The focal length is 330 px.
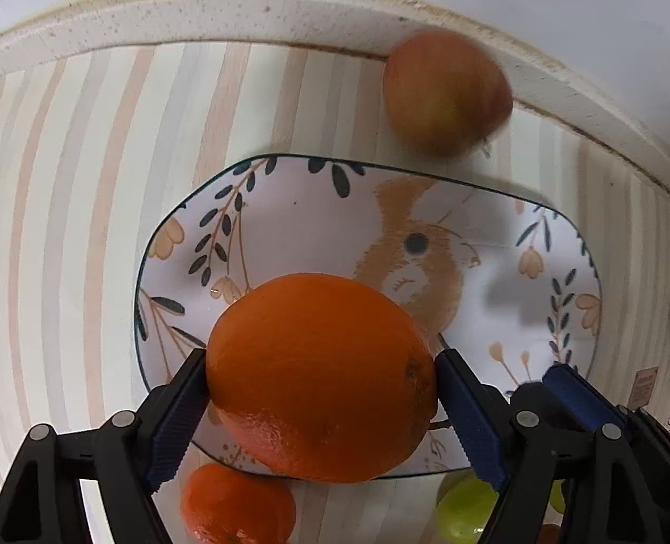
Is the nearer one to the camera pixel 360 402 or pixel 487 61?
pixel 360 402

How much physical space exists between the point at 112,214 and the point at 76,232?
29 millimetres

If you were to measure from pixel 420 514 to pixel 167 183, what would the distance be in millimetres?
275

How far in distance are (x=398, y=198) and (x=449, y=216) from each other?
0.099ft

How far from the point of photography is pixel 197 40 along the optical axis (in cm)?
15.2

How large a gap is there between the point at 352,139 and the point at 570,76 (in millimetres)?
159

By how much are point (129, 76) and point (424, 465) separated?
29.0 cm

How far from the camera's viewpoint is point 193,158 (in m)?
0.156

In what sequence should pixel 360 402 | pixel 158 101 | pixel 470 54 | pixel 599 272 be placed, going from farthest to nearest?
pixel 599 272 → pixel 158 101 → pixel 470 54 → pixel 360 402

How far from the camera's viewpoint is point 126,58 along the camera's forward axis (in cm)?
14.4

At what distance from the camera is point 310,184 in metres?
0.146

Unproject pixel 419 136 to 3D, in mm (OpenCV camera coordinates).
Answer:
(42, -67, 149)

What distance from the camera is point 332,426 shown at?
8.6 cm

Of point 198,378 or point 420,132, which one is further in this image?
point 420,132

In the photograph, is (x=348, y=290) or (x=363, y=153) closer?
(x=348, y=290)

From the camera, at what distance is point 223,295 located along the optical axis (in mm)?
152

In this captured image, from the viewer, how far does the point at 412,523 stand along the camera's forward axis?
0.609ft

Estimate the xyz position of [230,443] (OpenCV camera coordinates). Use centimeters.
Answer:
(-5.1, 8.7, 14.2)

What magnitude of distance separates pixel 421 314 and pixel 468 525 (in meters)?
0.151

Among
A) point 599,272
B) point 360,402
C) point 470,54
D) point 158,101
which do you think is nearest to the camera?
point 360,402

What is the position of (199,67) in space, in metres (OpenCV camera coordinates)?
(-0.079, -0.121, 0.153)

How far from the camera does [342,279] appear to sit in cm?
10.8

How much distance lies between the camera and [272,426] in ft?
0.288
